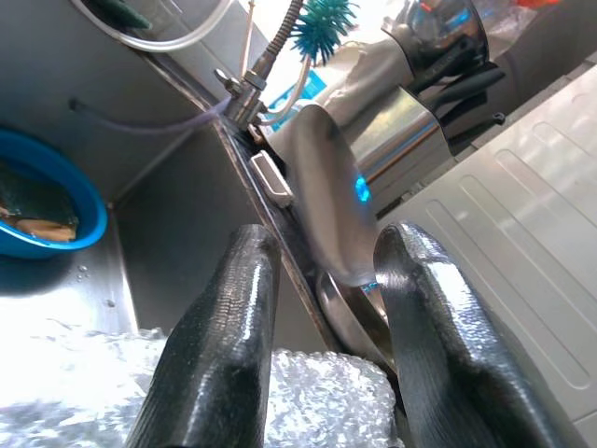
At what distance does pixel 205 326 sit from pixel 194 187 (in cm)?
45.8

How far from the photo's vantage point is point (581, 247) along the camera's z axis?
2.004 feet

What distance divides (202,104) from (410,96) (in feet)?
0.95

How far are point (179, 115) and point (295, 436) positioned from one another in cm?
46.8

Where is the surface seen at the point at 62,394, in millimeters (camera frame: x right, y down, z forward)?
(-67, 49, 104)

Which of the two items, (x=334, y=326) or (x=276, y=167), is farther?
(x=276, y=167)

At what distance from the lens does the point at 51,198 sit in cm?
45.5

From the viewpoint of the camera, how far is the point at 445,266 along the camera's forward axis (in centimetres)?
7.2

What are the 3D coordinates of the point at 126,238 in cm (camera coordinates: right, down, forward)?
(-24.9, 2.4, 52.8)

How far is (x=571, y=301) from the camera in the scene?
0.59 m

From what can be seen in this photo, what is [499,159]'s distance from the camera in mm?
714

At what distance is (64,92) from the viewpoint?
0.43 meters

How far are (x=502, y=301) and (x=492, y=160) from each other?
0.893 ft

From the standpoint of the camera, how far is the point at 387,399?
25.8 cm

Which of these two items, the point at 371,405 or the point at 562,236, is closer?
the point at 371,405

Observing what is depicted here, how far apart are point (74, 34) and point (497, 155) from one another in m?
0.71

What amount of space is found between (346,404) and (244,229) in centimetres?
14.5

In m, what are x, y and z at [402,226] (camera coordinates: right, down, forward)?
(0.026, 0.001, 0.094)

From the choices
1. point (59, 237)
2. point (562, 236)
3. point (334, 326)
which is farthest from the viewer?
point (562, 236)

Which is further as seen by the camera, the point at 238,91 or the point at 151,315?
the point at 151,315

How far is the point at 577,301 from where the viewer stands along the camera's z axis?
58.9 cm

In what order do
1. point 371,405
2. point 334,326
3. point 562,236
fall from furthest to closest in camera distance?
point 562,236
point 334,326
point 371,405

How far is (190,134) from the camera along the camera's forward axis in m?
0.53
